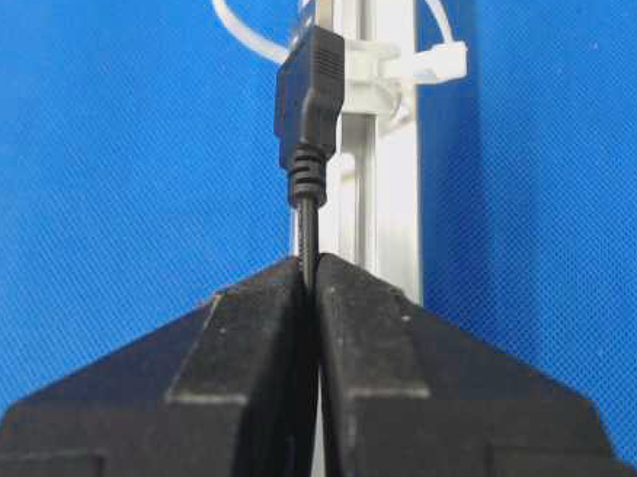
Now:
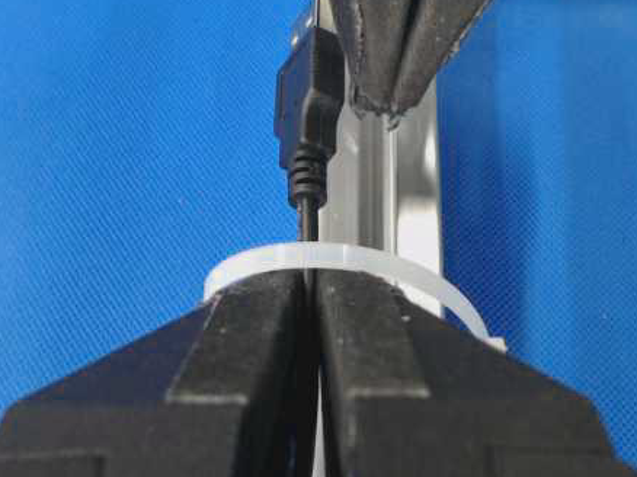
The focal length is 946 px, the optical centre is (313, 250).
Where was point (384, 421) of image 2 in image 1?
on the gripper
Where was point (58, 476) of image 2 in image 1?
on the gripper
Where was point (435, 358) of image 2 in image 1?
on the gripper
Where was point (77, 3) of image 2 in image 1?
out of view
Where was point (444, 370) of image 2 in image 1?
on the gripper
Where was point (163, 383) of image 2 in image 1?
on the gripper
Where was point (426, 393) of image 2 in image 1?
on the gripper
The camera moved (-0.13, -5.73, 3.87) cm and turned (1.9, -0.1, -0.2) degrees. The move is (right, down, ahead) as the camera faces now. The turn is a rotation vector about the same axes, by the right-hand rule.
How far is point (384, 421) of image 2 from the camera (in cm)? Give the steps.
Match in image 1: it moves with the camera, so can't triangulate
Estimated depth ~ 9.2 cm
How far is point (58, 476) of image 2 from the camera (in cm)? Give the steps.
Match in image 1: it moves with the camera, so can't triangulate
Estimated depth ~ 8.1 cm
